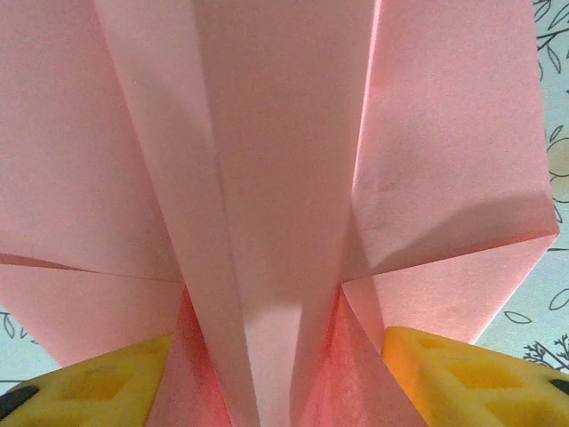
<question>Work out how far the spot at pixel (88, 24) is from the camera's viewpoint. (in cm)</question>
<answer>~7 cm.</answer>
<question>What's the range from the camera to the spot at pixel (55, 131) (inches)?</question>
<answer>~3 in.</answer>
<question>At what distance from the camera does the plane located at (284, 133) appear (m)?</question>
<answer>~0.07 m.</answer>
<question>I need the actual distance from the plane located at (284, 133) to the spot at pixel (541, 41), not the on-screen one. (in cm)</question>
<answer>~7 cm.</answer>
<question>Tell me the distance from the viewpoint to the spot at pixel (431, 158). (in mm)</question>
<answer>~82 mm.</answer>
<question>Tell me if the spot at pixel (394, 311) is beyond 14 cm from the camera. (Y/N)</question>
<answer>N.</answer>
